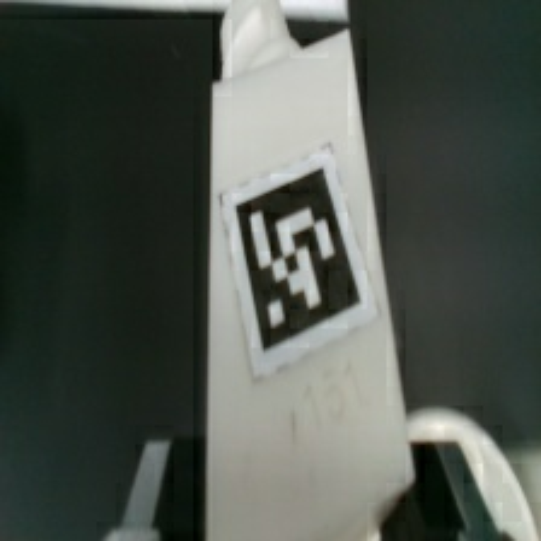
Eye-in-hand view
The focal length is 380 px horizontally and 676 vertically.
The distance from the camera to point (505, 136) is nine inches.
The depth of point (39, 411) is seven inches.
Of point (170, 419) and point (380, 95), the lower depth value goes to point (170, 419).
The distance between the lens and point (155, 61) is eight inches.
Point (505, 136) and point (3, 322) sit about eleven inches from each other.
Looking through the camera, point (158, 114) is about eight inches away.
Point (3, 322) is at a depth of seven inches.
